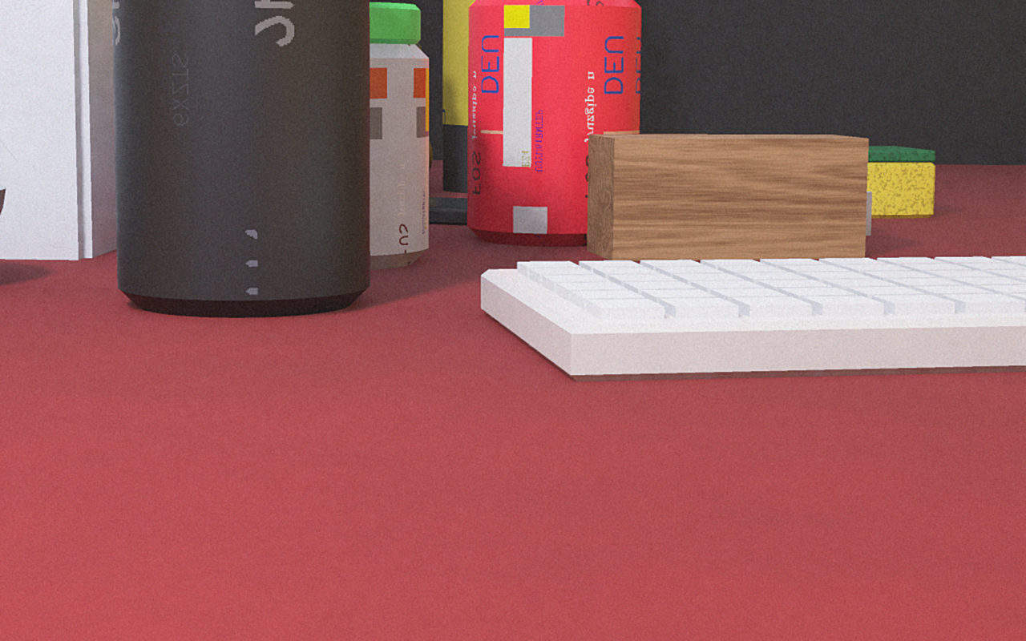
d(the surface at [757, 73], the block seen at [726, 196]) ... 78 centimetres
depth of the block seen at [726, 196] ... 76 centimetres
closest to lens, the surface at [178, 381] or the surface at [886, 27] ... the surface at [178, 381]
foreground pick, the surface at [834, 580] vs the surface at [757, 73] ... the surface at [834, 580]
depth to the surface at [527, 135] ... 80 centimetres
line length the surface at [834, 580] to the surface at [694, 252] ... 48 centimetres
